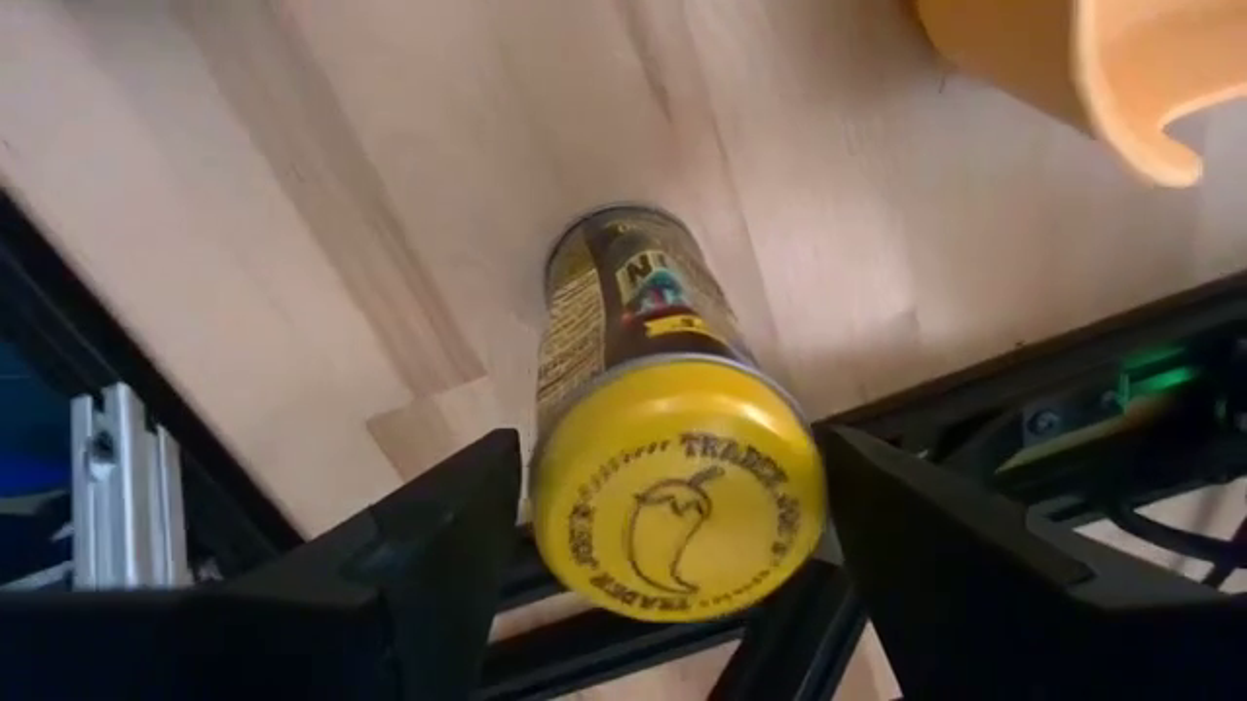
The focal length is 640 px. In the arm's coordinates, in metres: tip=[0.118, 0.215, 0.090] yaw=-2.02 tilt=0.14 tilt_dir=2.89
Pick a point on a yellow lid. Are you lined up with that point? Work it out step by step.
Yellow lid: pixel (671, 516)
Where the gripper would land: (681, 456)
Offset right in the image ≈ -0.004 m
Offset up in the image ≈ 0.000 m
Image right, in the arm's axes = (cos(yaw), sin(yaw)) = (cos(-2.02), sin(-2.02)) = (-0.434, -0.901)
Image up, in the arm's axes = (-sin(yaw), cos(yaw)) = (0.901, -0.434)
Move = offset right × image right + offset up × image up = -0.004 × (-0.434, -0.901) + 0.000 × (0.901, -0.434) = (0.002, 0.004) m
New position = tip + move = (0.118, 0.215) + (0.002, 0.004) = (0.120, 0.219) m
Length of the move = √(0.002² + 0.004²) = 0.004 m
Lined up (within 0.02 m)? 0.004 < 0.02, so yes
